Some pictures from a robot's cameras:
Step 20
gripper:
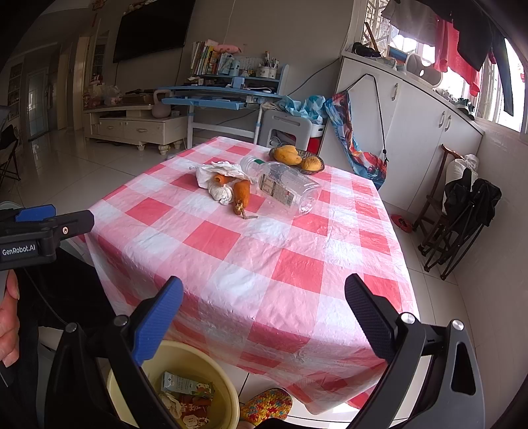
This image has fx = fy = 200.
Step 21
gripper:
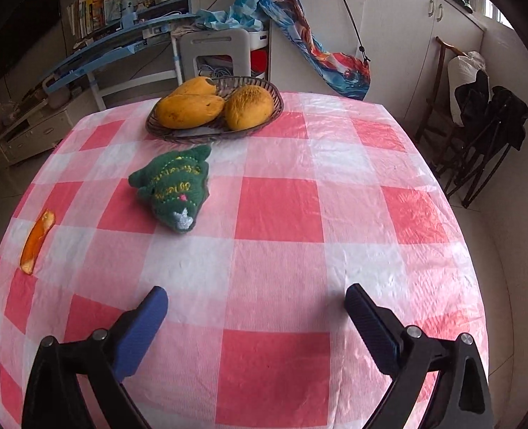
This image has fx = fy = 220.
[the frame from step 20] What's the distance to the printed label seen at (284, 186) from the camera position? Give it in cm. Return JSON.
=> {"result_cm": 29.8}
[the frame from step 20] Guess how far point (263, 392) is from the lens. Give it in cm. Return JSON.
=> {"result_cm": 37.6}
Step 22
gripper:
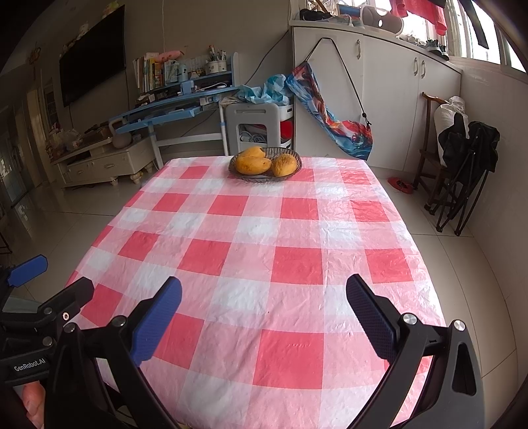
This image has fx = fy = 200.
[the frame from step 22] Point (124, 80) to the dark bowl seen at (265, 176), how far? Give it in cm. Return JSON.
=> {"result_cm": 182.2}
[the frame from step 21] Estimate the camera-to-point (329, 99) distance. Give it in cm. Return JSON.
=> {"result_cm": 25.0}
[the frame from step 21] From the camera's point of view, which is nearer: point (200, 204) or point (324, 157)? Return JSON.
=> {"result": "point (200, 204)"}
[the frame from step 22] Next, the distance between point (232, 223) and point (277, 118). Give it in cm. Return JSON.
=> {"result_cm": 91.8}
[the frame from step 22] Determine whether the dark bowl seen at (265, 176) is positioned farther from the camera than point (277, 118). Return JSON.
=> {"result": false}
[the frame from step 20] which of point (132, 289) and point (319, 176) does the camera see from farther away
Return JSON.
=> {"result": "point (319, 176)"}
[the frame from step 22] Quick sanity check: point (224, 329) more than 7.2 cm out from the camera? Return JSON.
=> {"result": true}
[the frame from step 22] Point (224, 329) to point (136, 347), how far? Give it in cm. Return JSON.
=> {"result_cm": 12.2}
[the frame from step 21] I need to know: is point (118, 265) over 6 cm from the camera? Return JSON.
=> {"result": true}
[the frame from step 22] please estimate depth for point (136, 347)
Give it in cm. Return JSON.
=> {"result_cm": 5.5}
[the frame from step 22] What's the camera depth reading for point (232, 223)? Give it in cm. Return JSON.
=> {"result_cm": 28.3}
